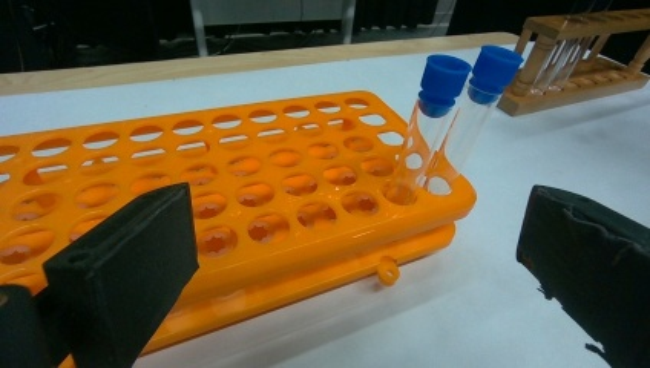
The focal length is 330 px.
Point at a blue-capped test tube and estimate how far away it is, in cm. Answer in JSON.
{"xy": [445, 74], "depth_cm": 11.7}
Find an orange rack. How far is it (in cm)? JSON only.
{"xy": [285, 163], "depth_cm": 18.1}
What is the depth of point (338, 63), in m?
0.397
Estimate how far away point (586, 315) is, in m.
0.068
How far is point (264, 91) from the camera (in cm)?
33.3
